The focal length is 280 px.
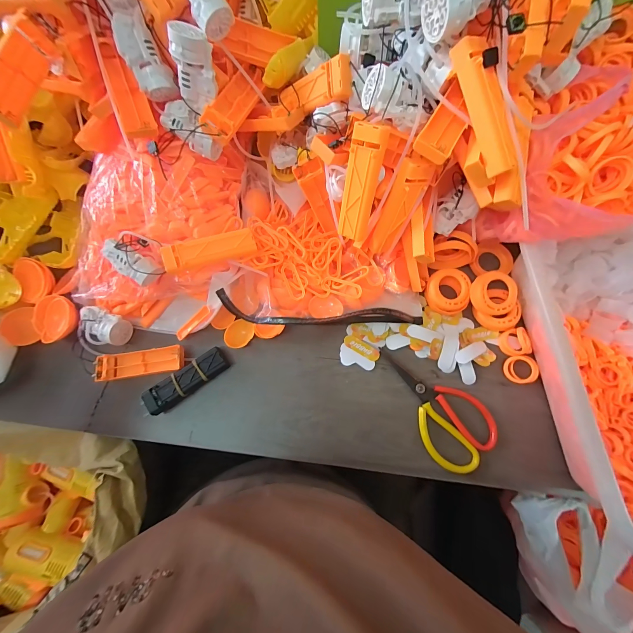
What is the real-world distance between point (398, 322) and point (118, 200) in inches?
15.42

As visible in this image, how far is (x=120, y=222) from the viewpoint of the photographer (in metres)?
0.361

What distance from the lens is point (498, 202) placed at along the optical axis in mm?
272

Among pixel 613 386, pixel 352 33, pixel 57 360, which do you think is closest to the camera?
pixel 352 33

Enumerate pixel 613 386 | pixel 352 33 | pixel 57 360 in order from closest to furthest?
1. pixel 352 33
2. pixel 613 386
3. pixel 57 360

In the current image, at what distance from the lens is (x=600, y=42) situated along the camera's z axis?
280 millimetres

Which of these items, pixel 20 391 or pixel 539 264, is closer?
pixel 539 264

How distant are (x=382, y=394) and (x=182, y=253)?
30.8 centimetres

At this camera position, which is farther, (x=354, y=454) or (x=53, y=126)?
(x=53, y=126)

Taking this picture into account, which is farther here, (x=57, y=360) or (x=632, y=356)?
(x=57, y=360)

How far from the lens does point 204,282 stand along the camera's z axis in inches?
14.65

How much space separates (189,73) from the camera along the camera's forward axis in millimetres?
291

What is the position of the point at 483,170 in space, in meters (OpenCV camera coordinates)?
(0.148, -0.130, 0.250)

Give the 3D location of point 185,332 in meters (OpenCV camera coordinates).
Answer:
(-0.181, 0.022, 0.389)

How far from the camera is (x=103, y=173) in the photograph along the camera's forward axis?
35.0 centimetres

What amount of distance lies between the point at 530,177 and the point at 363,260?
0.194 m

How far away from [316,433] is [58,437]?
37.5 cm

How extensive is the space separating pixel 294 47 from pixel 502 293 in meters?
0.392

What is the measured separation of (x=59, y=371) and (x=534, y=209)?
0.610m

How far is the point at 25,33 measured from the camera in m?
0.281

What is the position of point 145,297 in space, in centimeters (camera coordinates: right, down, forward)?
(-22.8, -2.6, 37.6)

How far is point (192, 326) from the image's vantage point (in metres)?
0.389

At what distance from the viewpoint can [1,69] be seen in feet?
0.864
